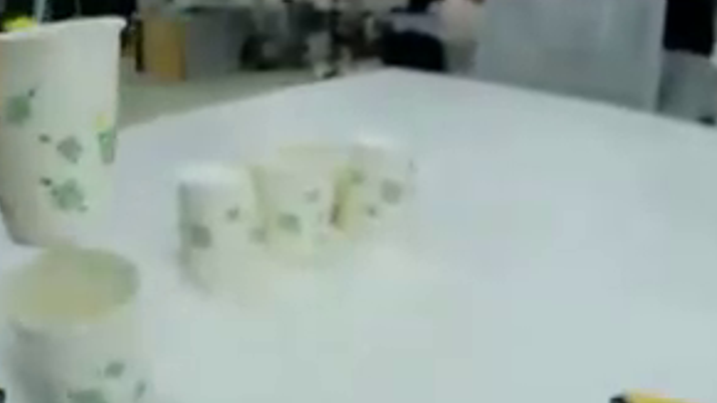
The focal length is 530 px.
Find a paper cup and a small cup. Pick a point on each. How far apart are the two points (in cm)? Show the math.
Paper cup: at (221, 228), depth ≈ 35.1 cm
Small cup: at (300, 179), depth ≈ 39.0 cm
Offset across the image ≈ 6.3 cm
Depth offset = 39.0 - 35.1 = 3.9 cm
Total distance = sqrt(offset across the image^2 + depth offset^2) = sqrt(6.3^2 + 3.9^2) = 7.4 cm
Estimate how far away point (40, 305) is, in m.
0.213
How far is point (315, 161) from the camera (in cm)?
41.1
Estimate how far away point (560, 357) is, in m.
0.281
